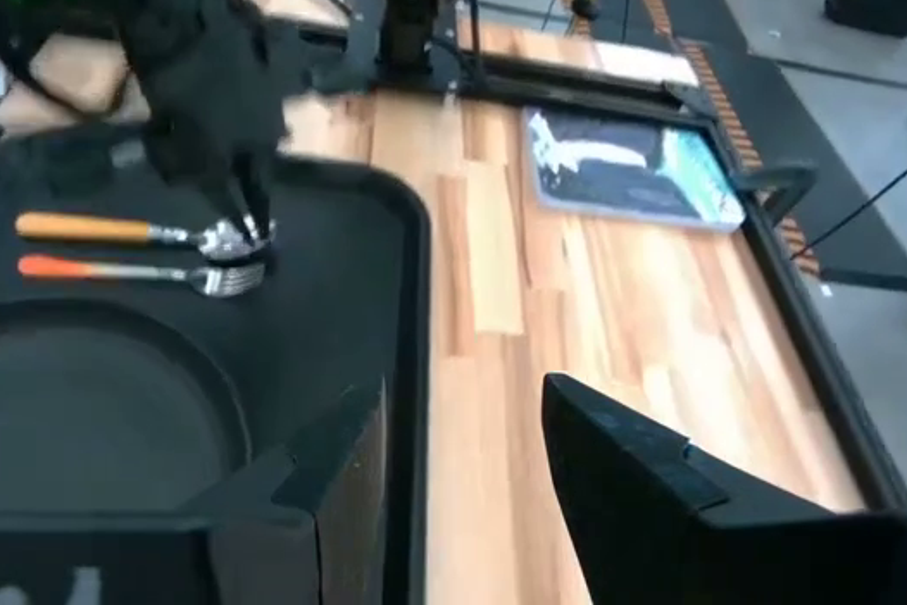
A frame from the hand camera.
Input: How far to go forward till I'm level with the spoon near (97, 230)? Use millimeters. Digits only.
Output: 319
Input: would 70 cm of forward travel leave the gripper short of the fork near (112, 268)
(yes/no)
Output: no
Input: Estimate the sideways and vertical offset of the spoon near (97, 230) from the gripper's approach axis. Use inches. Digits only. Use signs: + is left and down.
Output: 10.1, 1.8
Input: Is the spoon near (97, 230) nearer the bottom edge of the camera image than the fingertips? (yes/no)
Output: no
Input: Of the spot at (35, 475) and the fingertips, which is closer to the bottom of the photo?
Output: the spot at (35, 475)
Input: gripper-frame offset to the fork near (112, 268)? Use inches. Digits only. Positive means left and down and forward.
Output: 9.4, 2.7, 11.7
